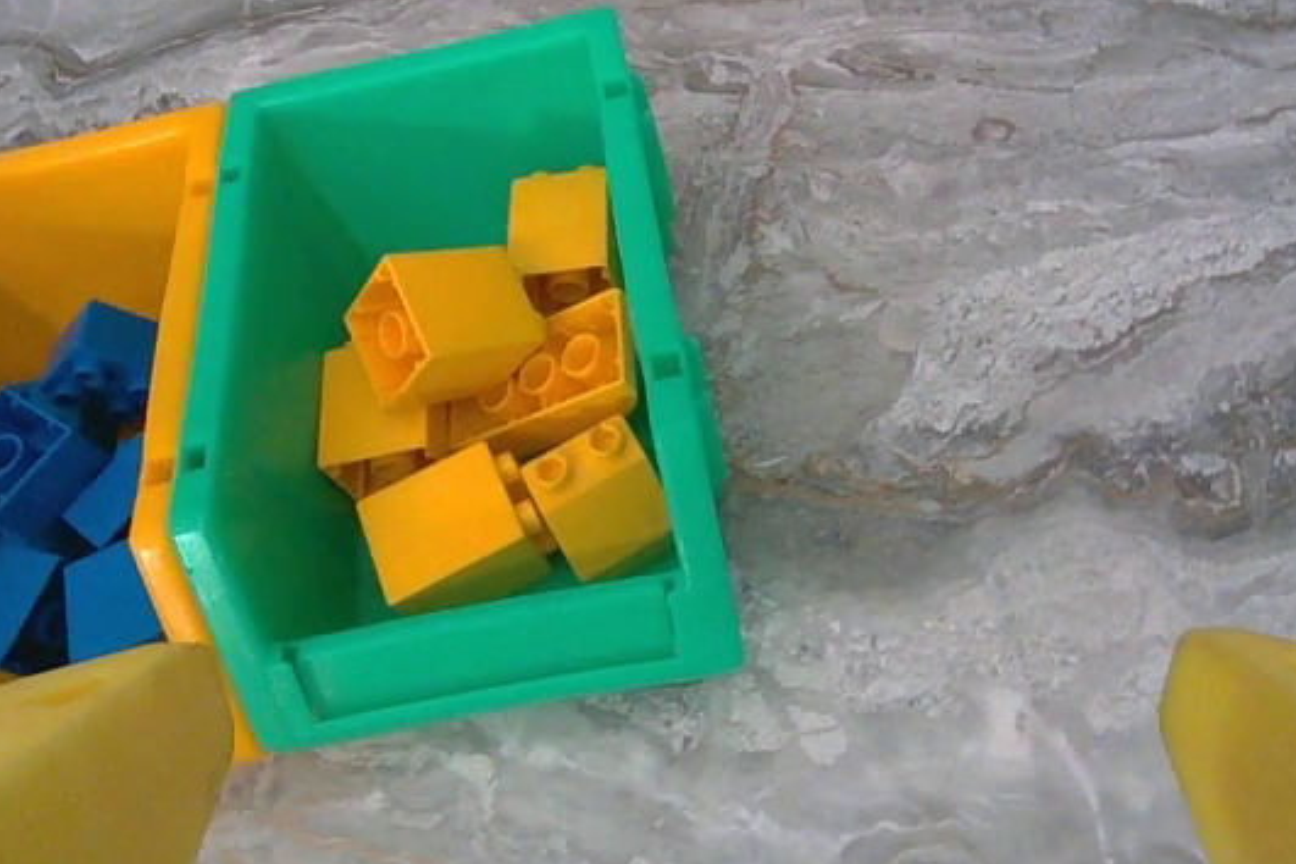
Q1. Say someone nudges the yellow-orange bin near (x=25, y=225) straight toward the middle of the picture. Would it slide left or right?
A: right B: left
A1. A

Q2. If this photo were placed immediately to the left of another photo, would the yellow bricks be closer to the join than to this photo's outer edge?
A: no B: yes
A2. A

